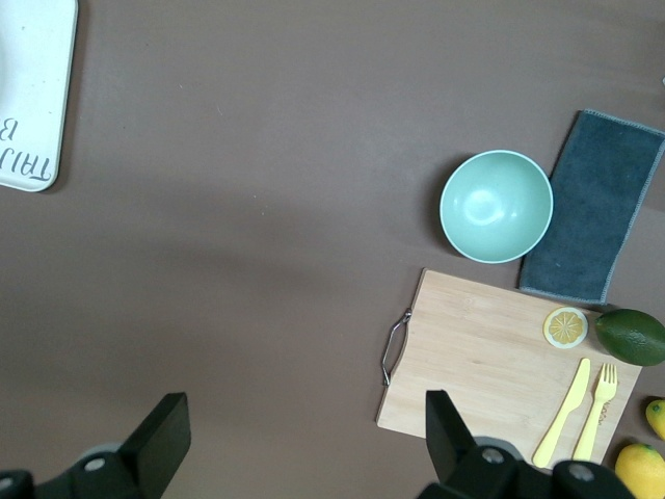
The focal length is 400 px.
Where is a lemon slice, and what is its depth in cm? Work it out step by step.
Position in the image: (566, 326)
Edge pixels: (543, 327), (587, 327)
Span in the image = 587 - 543 = 44 px
Real span ~ 5.8 cm
Depth = focal length * real span / span in the image = 400 * 5.8 / 44 = 52.7 cm
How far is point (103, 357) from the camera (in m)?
0.568
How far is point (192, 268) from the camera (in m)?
0.543
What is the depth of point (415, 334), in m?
0.543
